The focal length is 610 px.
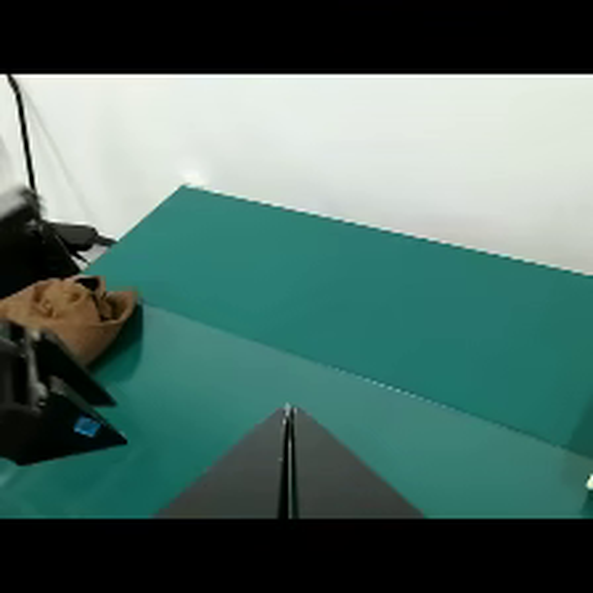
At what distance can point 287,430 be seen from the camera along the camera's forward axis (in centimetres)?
15.1

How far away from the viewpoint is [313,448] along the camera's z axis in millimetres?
136

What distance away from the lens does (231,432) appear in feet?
2.534

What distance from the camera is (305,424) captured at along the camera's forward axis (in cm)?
15.3

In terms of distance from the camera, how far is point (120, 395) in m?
0.852

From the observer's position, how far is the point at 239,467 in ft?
0.413

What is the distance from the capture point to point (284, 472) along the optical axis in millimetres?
143

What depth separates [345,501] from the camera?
110 mm
